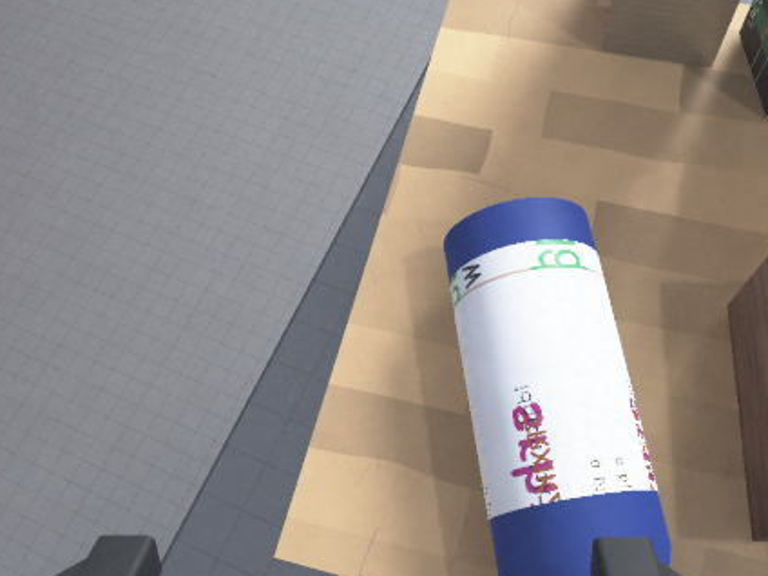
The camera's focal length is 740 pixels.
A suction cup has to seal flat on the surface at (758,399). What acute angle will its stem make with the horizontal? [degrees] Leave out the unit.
0

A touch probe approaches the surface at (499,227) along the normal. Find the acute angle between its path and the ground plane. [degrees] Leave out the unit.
72

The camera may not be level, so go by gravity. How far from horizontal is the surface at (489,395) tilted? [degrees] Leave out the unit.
51

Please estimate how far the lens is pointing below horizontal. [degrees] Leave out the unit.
66

